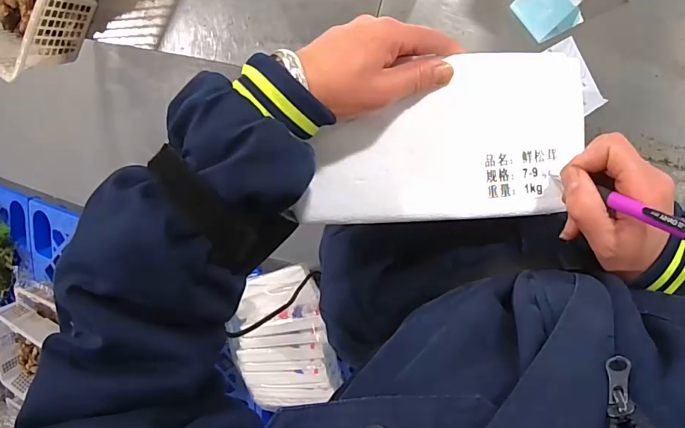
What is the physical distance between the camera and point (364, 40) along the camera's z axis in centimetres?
27.0

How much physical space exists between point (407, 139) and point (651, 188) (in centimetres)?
17.0

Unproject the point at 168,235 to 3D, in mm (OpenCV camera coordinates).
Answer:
(-92, 13, 230)

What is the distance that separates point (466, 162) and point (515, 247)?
96mm

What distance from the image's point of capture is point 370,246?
1.395ft

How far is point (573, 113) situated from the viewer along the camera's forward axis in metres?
0.30

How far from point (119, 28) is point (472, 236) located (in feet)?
2.01

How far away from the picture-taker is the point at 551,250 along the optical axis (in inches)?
13.76

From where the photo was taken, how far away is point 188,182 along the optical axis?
0.24 m

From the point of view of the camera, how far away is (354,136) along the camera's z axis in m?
0.32

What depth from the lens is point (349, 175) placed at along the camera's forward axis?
328 mm

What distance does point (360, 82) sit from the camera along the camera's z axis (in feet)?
0.88

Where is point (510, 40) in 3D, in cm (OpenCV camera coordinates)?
(21.8, -23.1, 54.8)

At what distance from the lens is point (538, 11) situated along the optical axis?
515 mm

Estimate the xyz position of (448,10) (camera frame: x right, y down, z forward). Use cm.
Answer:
(13.4, -26.9, 55.3)
